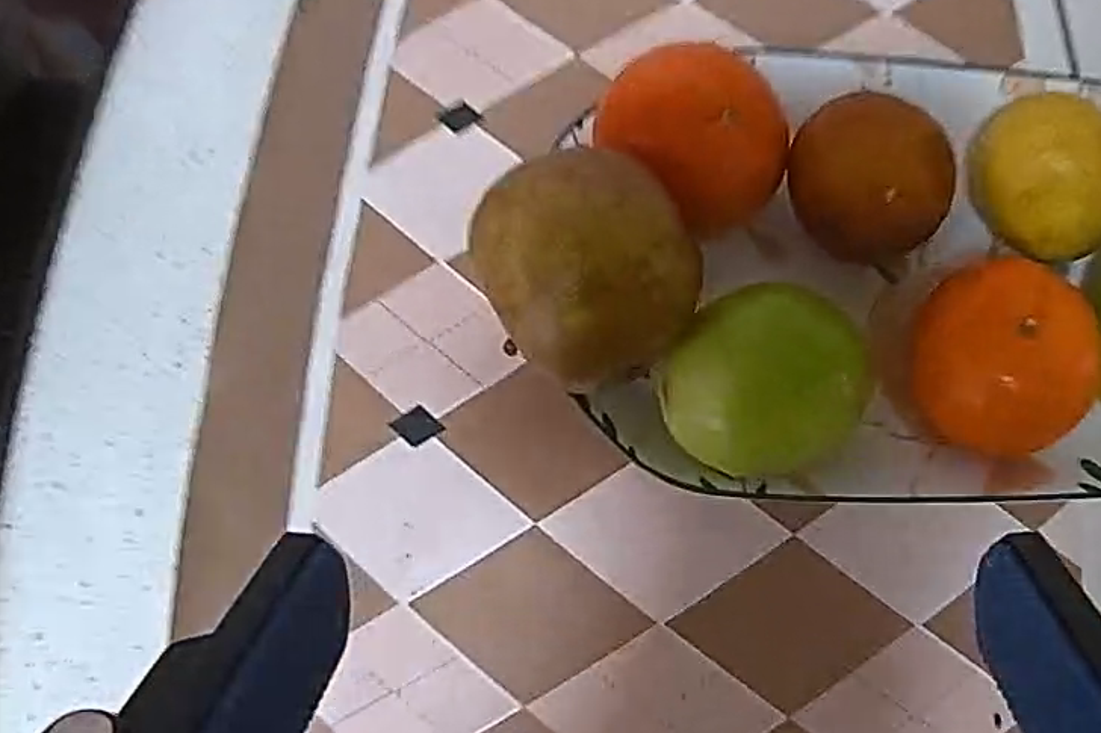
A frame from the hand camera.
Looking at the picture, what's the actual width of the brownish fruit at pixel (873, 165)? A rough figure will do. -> 55 millimetres
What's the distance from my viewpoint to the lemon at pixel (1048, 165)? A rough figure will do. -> 280 millimetres
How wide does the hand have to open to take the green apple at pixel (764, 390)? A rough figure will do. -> 55 millimetres
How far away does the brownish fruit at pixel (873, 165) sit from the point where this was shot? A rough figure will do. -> 275 millimetres
